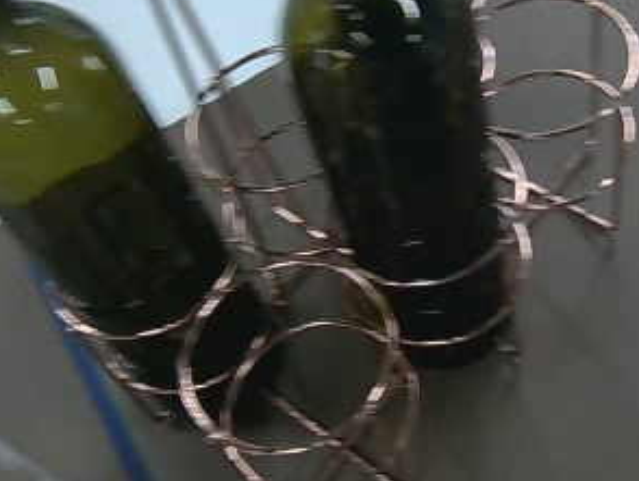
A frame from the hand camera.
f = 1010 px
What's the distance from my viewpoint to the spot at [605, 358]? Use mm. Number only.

491

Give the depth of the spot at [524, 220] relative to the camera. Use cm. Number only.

54

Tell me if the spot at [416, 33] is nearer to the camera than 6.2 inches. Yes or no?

No

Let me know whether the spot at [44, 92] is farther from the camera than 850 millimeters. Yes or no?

No

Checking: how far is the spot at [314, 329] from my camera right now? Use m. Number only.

0.53

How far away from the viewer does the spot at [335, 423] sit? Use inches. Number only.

20

